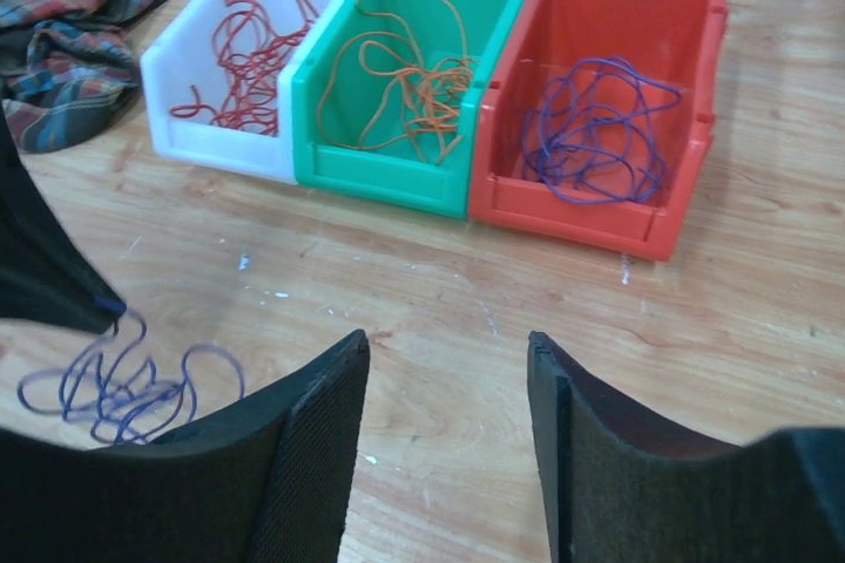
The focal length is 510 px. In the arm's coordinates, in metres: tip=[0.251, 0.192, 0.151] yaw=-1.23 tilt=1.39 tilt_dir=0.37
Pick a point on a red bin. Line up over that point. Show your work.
Red bin: pixel (662, 34)
Where the gripper would land: (490, 445)
Offset right in the image ≈ 0.126 m
Offset up in the image ≈ 0.260 m
Image right, in the arm's axes = (cos(yaw), sin(yaw)) = (cos(-1.23), sin(-1.23)) = (0.334, -0.942)
Image up, in the arm's axes = (-sin(yaw), cos(yaw)) = (0.942, 0.334)
Move = offset right × image right + offset up × image up = 0.126 × (0.334, -0.942) + 0.260 × (0.942, 0.334) = (0.287, -0.032) m
Goal = tip + move = (0.251, 0.192) + (0.287, -0.032) = (0.538, 0.160) m
Length of the move = √(0.287² + (-0.032)²) = 0.289 m
Already lined up (within 0.02 m)? 0.289 ≥ 0.02, so no
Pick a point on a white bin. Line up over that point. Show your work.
White bin: pixel (178, 61)
Where the gripper would land: (490, 445)
Offset right in the image ≈ -0.212 m
Offset up in the image ≈ 0.251 m
Image right, in the arm's axes = (cos(yaw), sin(yaw)) = (cos(-1.23), sin(-1.23)) = (0.334, -0.942)
Image up, in the arm's axes = (-sin(yaw), cos(yaw)) = (0.942, 0.334)
Move = offset right × image right + offset up × image up = -0.212 × (0.334, -0.942) + 0.251 × (0.942, 0.334) = (0.166, 0.284) m
Goal = tip + move = (0.251, 0.192) + (0.166, 0.284) = (0.417, 0.476) m
Length of the move = √(0.166² + 0.284²) = 0.329 m
Already lined up (within 0.02 m)? 0.329 ≥ 0.02, so no
